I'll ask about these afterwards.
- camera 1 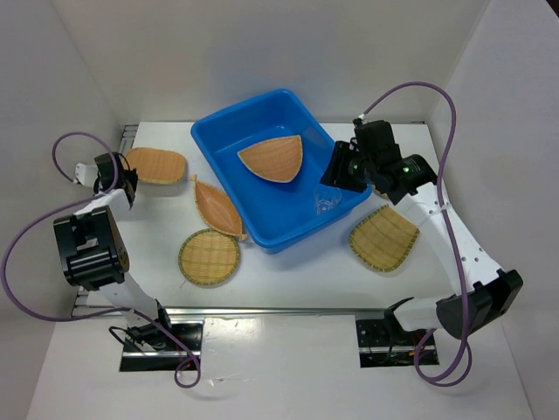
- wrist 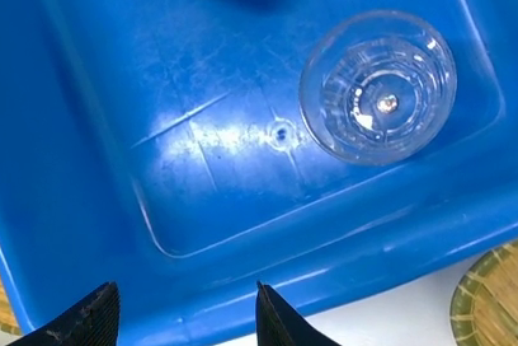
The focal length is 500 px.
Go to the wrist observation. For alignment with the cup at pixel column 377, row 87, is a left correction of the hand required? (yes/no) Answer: No.
